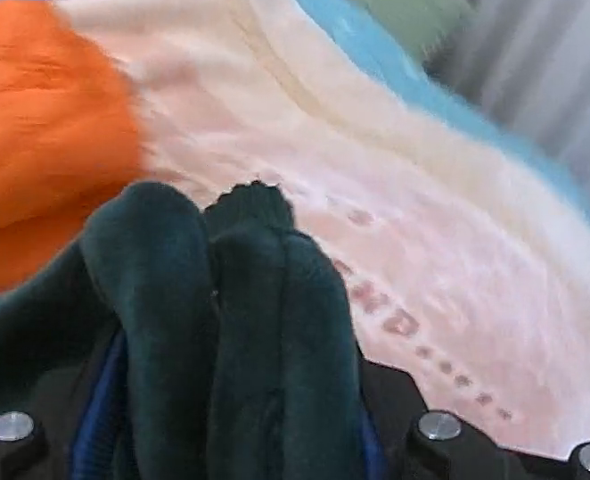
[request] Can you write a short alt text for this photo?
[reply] A robot gripper holds bunched dark green fabric over a pale pink patterned cloth, with something bright orange to the left.
[request] How far is the green sweater near (247,418) from the point near (445,186) (inches)? Format: JSON
[reply] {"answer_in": 21.2}
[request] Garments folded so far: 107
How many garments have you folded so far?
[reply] I have folded 107 garments so far.
[request] is the point near (445,186) closer than 10 inches to the camera
Format: JSON
[reply] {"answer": false}
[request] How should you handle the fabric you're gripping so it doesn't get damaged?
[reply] Keep a firm but gentle grip and lift it slowly so the cloth doesn't snag or stretch.
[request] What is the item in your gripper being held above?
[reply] It is above a pale pink patterned cloth.
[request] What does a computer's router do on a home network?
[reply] Passes data between devices and the internet
